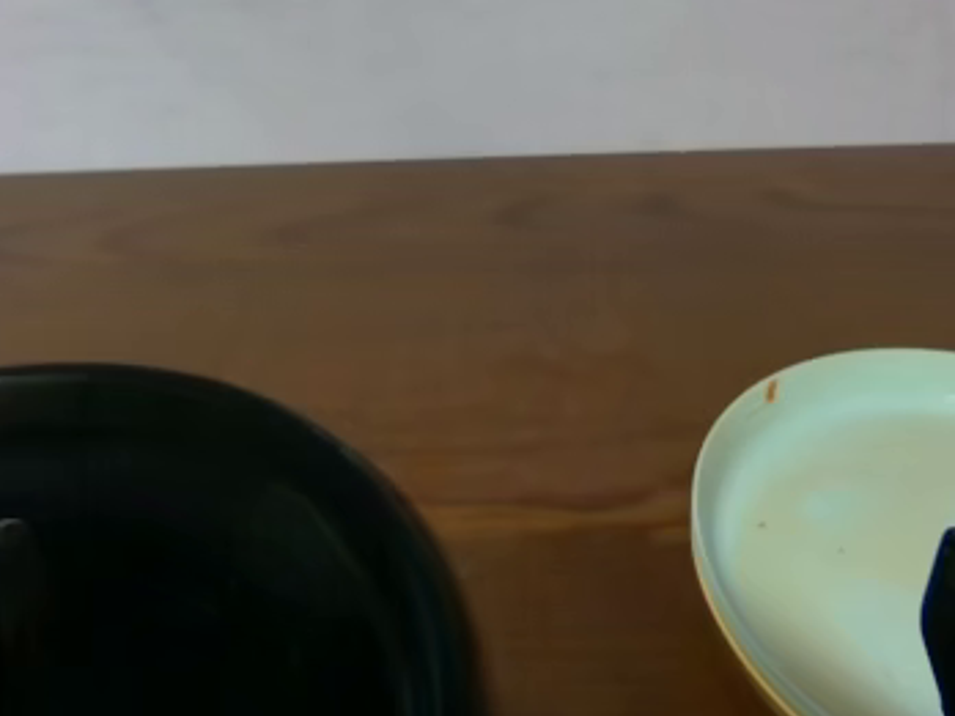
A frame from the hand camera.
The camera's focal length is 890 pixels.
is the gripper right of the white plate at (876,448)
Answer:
no
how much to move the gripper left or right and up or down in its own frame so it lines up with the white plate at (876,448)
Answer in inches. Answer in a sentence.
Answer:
The sideways and vertical offset from the gripper's axis to the white plate at (876,448) is 5.9 inches to the right and 4.9 inches down.
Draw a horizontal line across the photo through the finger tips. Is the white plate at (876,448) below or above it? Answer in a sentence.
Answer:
The white plate at (876,448) appears above the finger tips in the photo.
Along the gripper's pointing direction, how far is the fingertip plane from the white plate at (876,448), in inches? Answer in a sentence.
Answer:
The fingertips would draw level with the white plate at (876,448) after a forward move of 8.1 inches.
